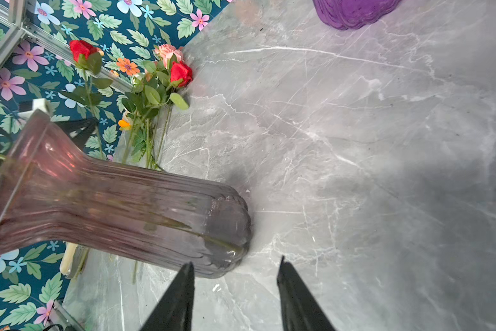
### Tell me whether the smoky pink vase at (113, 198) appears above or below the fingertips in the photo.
In the photo, the smoky pink vase at (113, 198) is above the fingertips.

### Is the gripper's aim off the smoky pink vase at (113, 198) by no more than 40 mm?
No

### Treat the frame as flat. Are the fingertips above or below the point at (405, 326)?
In the frame, the fingertips are above the point at (405, 326).

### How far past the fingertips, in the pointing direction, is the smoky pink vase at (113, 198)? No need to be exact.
Around 3 in forward.

